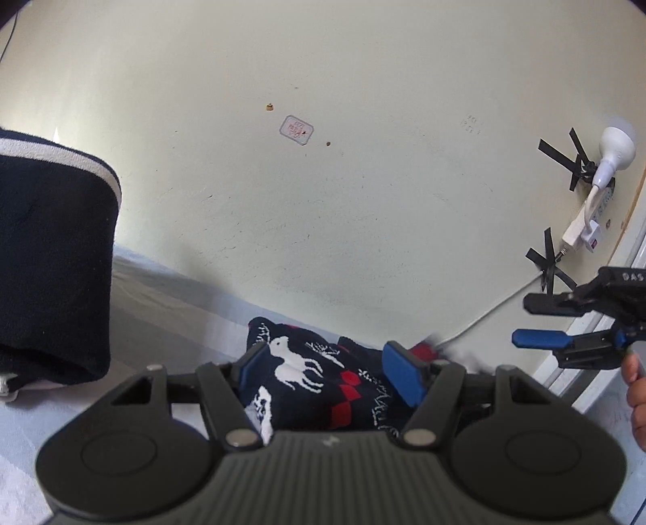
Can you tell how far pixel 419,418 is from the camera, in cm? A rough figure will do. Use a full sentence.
Relative to the camera, pixel 419,418 sits at a depth of 7 cm.

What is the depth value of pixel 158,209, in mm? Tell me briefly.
Pixel 158,209 has a depth from the camera of 309 mm.

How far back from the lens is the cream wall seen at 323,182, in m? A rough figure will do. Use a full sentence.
In camera coordinates, the cream wall seen at 323,182 has a depth of 0.33 m.

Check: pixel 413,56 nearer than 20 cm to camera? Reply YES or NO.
NO

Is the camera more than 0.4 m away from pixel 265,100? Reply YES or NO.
NO

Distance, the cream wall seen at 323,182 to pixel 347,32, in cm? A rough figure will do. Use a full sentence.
A straight line from the cream wall seen at 323,182 to pixel 347,32 would be 19 cm long.

